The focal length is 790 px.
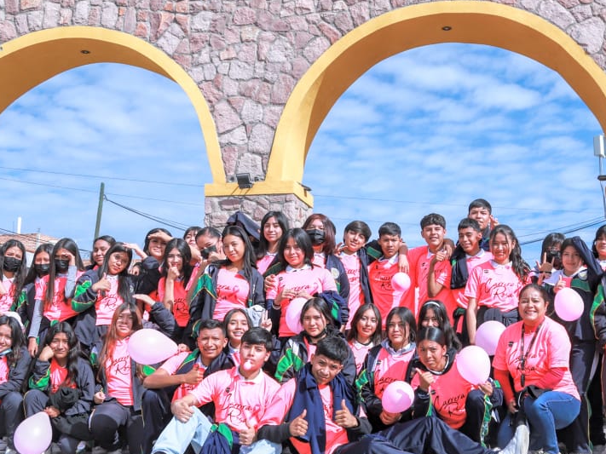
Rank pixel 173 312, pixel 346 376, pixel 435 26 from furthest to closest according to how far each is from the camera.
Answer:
pixel 435 26
pixel 173 312
pixel 346 376

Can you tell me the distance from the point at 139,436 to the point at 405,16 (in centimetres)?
617

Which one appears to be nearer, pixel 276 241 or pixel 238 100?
pixel 276 241

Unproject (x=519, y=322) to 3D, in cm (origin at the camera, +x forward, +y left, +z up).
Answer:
(523, -146, -65)

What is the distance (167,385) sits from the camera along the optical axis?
548 centimetres

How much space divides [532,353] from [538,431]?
49cm

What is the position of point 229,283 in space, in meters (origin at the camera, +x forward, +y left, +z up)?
(6.01, 0.52, -0.41)

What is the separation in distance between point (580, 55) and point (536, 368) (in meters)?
5.49

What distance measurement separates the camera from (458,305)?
5.93 m

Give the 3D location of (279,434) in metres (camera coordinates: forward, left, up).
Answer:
(4.99, 0.13, -1.27)

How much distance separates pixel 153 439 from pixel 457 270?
2448 mm

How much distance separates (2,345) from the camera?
6.49m

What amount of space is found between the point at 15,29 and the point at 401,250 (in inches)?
275

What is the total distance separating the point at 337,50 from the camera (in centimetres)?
992

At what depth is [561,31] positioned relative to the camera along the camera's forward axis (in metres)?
9.32

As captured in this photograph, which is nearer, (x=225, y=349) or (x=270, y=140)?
(x=225, y=349)

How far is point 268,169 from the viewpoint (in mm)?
9879

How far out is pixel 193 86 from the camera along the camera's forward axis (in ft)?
33.9

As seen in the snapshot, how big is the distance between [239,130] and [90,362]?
4507mm

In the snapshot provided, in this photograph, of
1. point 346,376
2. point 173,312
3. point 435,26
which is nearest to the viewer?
point 346,376

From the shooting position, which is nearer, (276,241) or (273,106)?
(276,241)

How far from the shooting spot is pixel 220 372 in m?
5.29

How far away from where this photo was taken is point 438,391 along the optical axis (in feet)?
16.1
